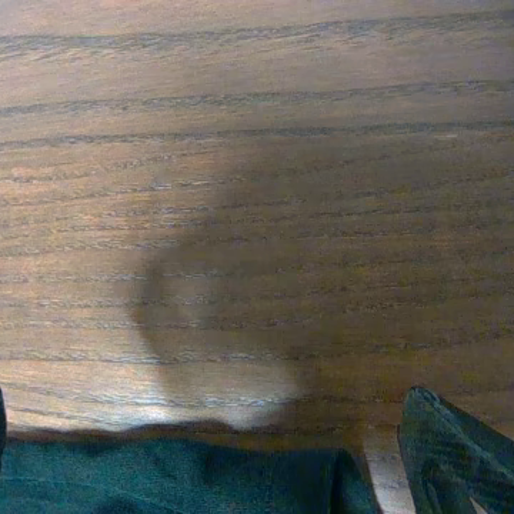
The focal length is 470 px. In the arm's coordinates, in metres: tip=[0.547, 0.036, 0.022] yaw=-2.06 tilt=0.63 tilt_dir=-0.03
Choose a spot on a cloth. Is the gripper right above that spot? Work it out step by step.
Cloth: pixel (159, 477)
Where the gripper would land: (234, 400)
Error right in the image ~ -0.018 m
Error up in the image ~ -0.020 m
Image right, in the arm's axes = (cos(yaw), sin(yaw)) = (cos(-2.06), sin(-2.06)) = (-0.470, -0.883)
Image up, in the arm's axes = (-sin(yaw), cos(yaw)) = (0.883, -0.470)
Move = error right * image right + error up * image up = -0.018 * (-0.470, -0.883) + (-0.020) * (0.883, -0.470) = (-0.009, 0.025) m
Target = tip + move = (0.547, 0.036) + (-0.009, 0.025) = (0.538, 0.061) m
Length of the move = sqrt((-0.009)**2 + 0.025**2) = 0.027 m
Lined up (within 0.02 m)? 0.027 >= 0.02, so no
